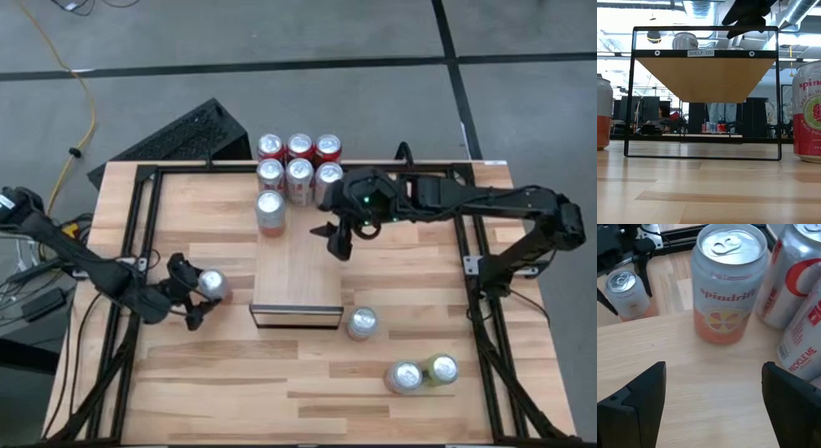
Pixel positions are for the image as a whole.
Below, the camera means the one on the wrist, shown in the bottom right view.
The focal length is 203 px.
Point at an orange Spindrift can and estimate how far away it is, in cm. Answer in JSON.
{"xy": [728, 283], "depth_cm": 15.5}
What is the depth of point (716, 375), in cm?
22.9
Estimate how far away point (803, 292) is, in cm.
19.0
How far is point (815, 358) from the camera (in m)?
0.18
